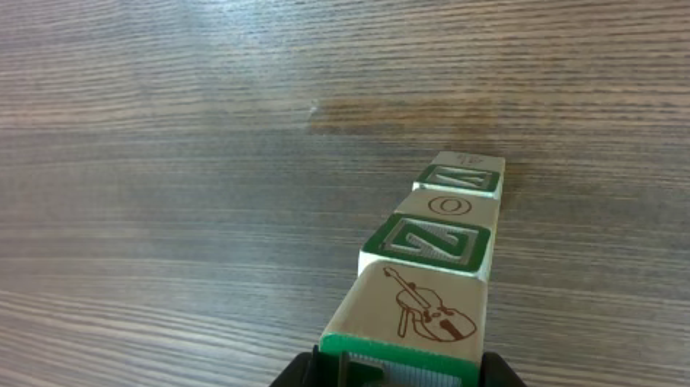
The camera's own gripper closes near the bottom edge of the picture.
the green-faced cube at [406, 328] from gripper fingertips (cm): 1.2
